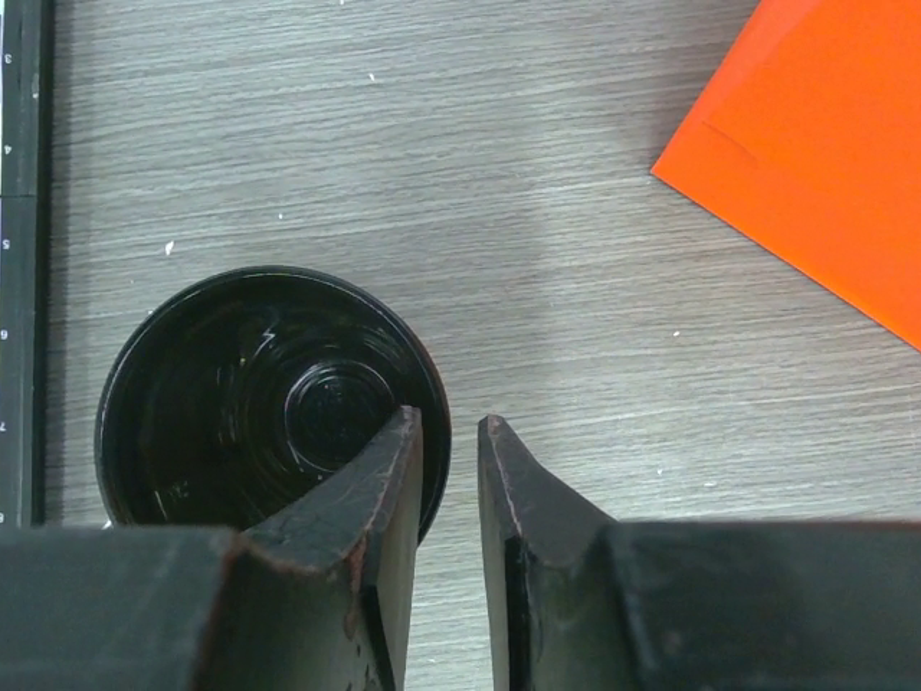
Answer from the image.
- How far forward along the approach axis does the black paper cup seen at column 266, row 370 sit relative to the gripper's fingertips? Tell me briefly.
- Still 0.039 m.
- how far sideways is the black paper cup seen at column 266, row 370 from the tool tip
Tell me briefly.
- It comes to 0.057 m to the left.
